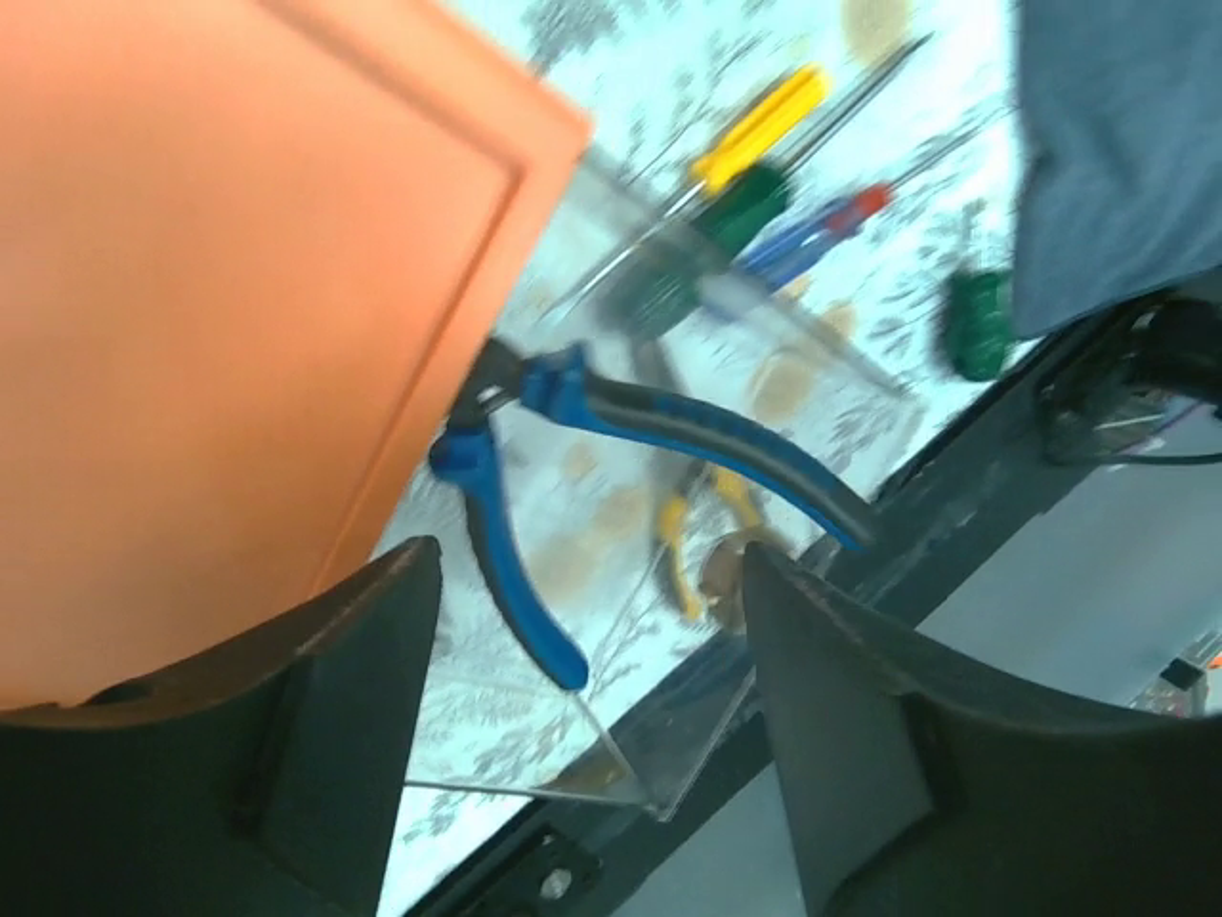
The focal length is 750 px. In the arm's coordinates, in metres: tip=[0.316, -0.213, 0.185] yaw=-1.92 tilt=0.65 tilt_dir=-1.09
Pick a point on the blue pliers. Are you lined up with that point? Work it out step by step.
Blue pliers: pixel (554, 386)
Where the gripper would land, going straight down: (478, 441)
Error right in the picture ≈ 0.015 m
Error up in the picture ≈ 0.018 m
Picture right, in the arm's axes = (cos(yaw), sin(yaw)) = (cos(-1.92), sin(-1.92)) = (-0.342, -0.940)
Picture up, in the arm's axes = (-sin(yaw), cos(yaw)) = (0.940, -0.342)
Move = error right * picture right + error up * picture up = 0.015 * (-0.342, -0.940) + 0.018 * (0.940, -0.342) = (0.012, -0.020) m
Goal = tip + move = (0.316, -0.213) + (0.012, -0.020) = (0.328, -0.233) m
Distance to move = sqrt(0.012^2 + (-0.020)^2) = 0.023 m
Lined up (within 0.02 m)? 0.023 >= 0.02, so no
